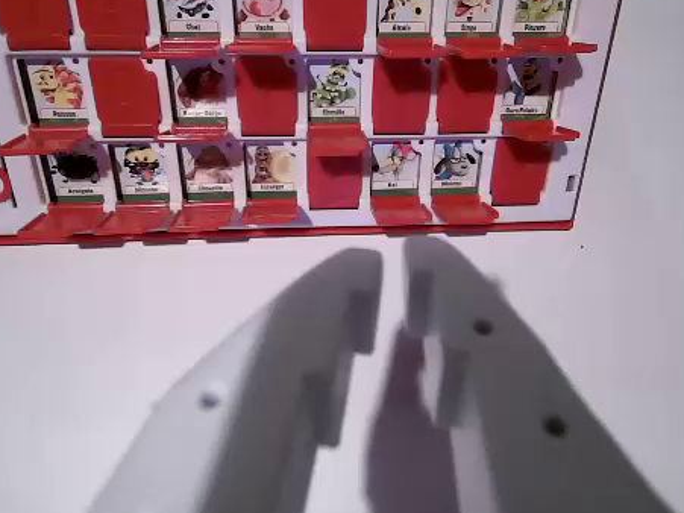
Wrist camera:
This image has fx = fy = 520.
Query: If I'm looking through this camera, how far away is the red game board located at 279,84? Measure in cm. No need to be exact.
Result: I'd say 23 centimeters.
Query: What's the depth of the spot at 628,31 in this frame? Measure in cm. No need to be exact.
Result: The depth is 34 centimeters.
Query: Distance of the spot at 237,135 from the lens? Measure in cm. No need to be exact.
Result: The spot at 237,135 sits about 24 centimeters away.
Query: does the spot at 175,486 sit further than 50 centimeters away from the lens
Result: Nope.
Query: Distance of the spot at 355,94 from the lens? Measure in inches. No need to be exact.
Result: Maybe 10 inches.
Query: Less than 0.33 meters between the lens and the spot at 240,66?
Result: Yep.
